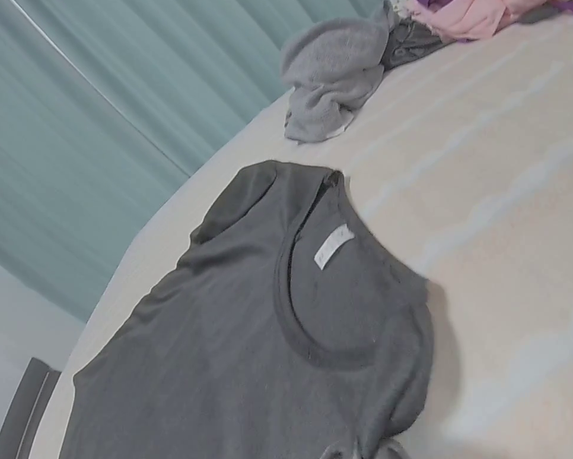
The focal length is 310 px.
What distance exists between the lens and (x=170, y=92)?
1.528 m

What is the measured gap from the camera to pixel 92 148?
5.460 feet

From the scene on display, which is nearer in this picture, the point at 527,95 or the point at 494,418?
the point at 494,418

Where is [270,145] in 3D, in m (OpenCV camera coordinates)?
(-0.032, -0.158, 0.591)

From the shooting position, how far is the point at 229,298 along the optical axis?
0.825 ft

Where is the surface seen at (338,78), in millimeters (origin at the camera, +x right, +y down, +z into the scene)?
(61, -200, 390)

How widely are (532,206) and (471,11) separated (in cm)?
34.1

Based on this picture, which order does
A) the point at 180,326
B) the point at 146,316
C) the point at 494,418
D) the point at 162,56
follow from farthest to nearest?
1. the point at 162,56
2. the point at 146,316
3. the point at 180,326
4. the point at 494,418

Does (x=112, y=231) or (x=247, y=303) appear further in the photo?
(x=112, y=231)

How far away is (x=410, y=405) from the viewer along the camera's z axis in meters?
0.088

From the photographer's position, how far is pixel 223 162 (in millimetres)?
923

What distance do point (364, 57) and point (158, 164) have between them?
1.558m

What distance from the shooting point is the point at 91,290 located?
2.218 m

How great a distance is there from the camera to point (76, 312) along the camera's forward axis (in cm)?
233.0

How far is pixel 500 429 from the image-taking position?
0.225ft

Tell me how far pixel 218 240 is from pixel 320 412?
27.0 centimetres

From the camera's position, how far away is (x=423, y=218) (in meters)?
0.165

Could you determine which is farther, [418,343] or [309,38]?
[309,38]

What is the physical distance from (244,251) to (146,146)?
1.629 metres

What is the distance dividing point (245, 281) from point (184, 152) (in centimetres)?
159.9

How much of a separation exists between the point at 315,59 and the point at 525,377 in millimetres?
425

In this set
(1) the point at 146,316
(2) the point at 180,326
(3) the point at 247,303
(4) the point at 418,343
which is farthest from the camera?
(1) the point at 146,316

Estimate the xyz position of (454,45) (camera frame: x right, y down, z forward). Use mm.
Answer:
(212, -261, 352)
